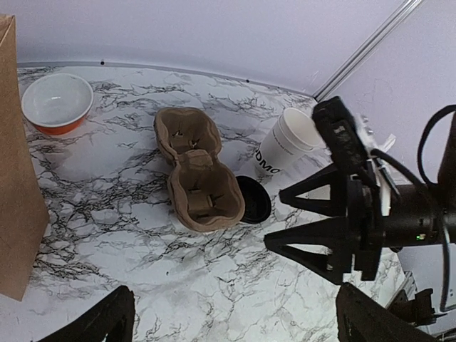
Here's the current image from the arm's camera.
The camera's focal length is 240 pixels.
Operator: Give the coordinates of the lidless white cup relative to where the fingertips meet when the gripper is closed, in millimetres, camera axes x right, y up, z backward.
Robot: [101, 117, -294]
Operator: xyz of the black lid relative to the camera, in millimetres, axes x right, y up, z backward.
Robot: [46, -44, -436]
